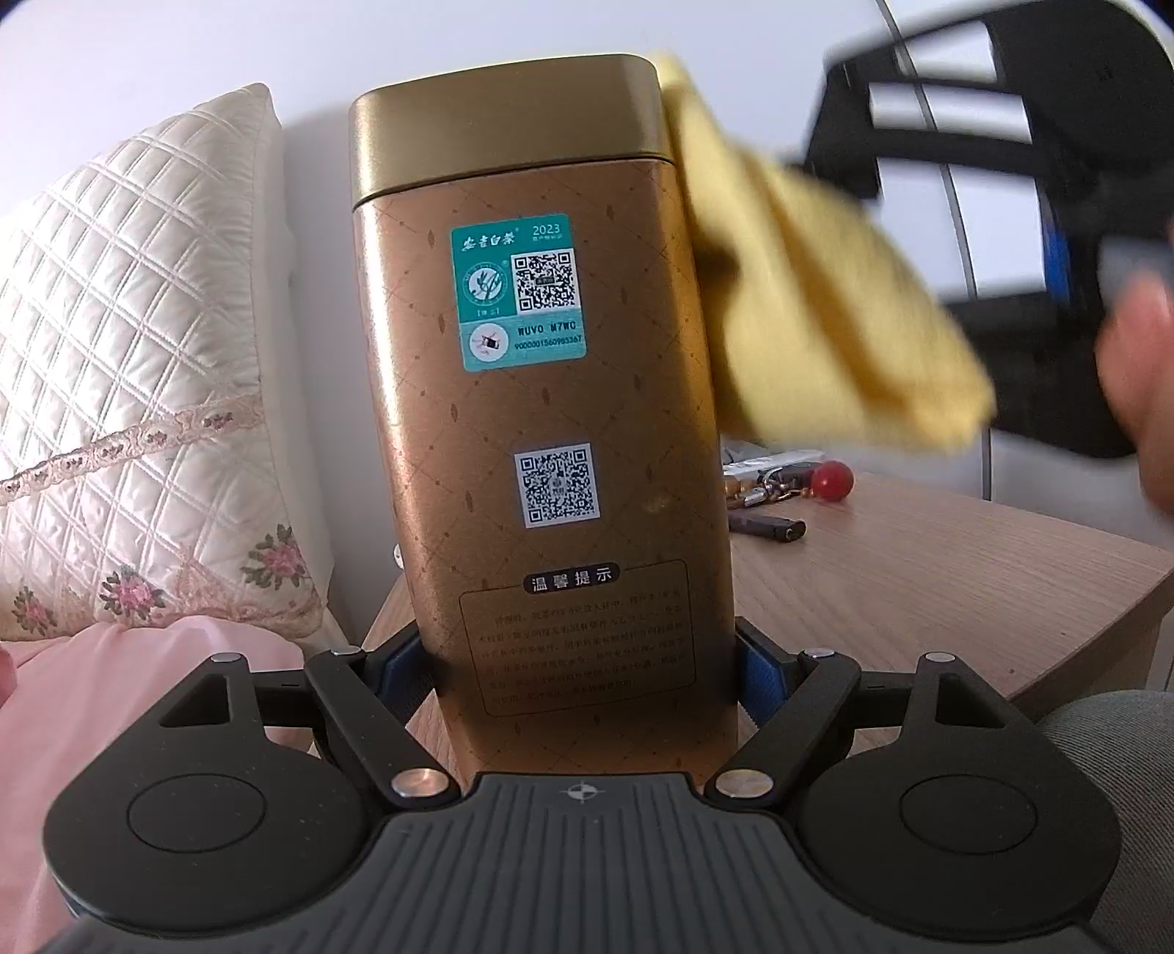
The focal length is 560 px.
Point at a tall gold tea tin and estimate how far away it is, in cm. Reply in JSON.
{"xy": [532, 306], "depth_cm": 9.0}
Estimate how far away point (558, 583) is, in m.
0.099
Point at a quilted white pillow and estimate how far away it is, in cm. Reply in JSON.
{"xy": [161, 485], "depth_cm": 37.0}
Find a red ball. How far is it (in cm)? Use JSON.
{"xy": [833, 481], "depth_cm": 35.3}
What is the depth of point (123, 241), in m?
0.334
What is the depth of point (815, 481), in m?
0.362
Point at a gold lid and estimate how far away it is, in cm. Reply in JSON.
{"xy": [527, 114], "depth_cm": 8.4}
